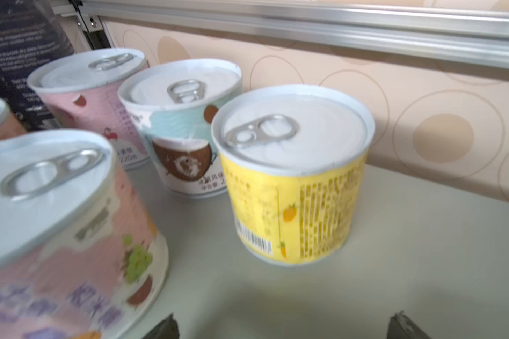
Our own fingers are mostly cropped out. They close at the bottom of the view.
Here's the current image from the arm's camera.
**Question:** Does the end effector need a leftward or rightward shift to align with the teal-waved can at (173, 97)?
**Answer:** Left

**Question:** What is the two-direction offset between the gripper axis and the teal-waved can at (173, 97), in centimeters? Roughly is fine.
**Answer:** Left by 6 cm / up by 7 cm

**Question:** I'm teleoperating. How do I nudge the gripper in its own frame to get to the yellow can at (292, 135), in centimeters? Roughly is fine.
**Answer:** Right by 1 cm / up by 6 cm / forward by 4 cm

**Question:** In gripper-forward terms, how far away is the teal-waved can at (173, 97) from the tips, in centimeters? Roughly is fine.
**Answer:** Around 8 cm

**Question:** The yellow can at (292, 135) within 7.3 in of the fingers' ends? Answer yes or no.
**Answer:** Yes

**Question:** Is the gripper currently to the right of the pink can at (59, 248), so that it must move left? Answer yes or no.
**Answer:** Yes

